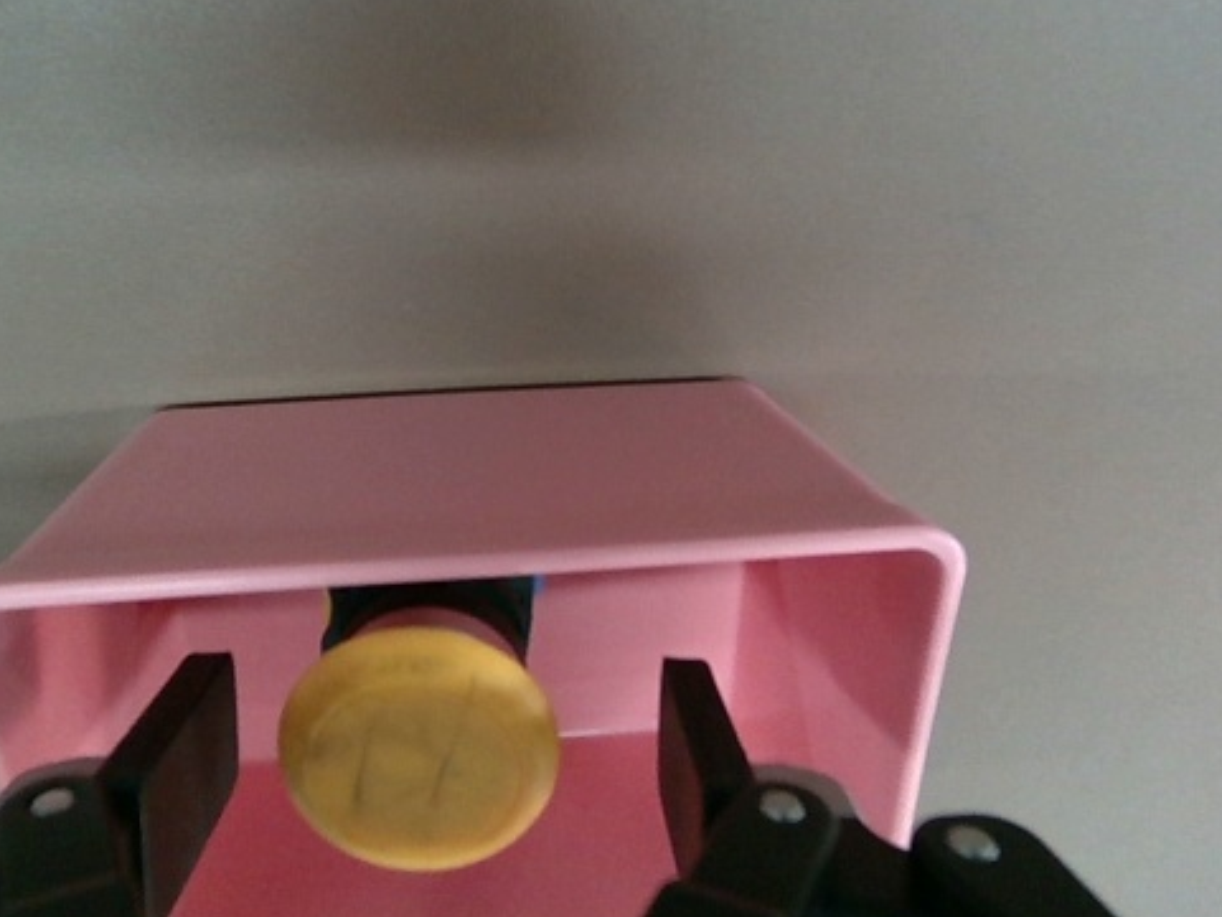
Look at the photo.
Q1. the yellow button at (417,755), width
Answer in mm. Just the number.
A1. 37

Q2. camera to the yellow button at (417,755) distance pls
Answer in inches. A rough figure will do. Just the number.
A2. 5

